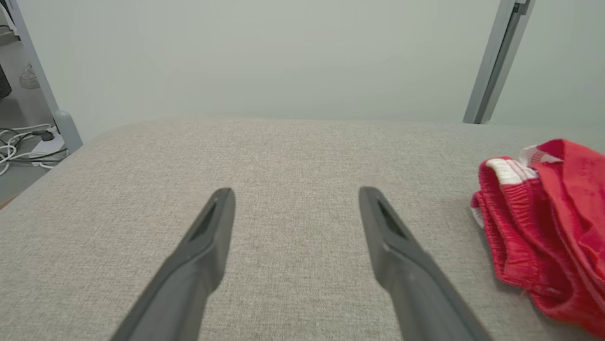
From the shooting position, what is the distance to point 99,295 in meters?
0.199

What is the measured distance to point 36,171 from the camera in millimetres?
939

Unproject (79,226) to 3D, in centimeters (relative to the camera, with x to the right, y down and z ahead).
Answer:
(-18.6, 4.7, 25.5)

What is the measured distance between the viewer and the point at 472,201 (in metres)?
0.247

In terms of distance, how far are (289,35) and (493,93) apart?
469 millimetres

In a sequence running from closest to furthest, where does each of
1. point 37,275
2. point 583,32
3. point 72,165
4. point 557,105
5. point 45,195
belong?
point 37,275 → point 45,195 → point 72,165 → point 583,32 → point 557,105

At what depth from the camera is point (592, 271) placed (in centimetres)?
14.5

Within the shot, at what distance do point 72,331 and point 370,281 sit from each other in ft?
0.606

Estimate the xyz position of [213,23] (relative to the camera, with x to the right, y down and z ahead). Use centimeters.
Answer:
(-18.1, -29.9, 63.3)

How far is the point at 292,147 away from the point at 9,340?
0.272 meters

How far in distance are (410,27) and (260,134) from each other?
0.429 metres

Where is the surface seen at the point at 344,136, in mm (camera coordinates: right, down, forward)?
(51, -40, 376)

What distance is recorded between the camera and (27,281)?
211mm

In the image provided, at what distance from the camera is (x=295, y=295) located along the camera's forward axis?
195 millimetres

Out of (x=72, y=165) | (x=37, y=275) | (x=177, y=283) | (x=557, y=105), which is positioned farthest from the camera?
(x=557, y=105)

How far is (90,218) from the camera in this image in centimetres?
26.2

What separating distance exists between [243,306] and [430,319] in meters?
0.150

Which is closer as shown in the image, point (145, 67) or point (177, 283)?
point (177, 283)

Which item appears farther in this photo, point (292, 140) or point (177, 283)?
point (292, 140)

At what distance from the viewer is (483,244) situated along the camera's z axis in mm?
225

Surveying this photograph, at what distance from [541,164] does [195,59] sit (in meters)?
0.657

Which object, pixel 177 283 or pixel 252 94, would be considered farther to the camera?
pixel 252 94

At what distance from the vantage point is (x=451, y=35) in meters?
0.621
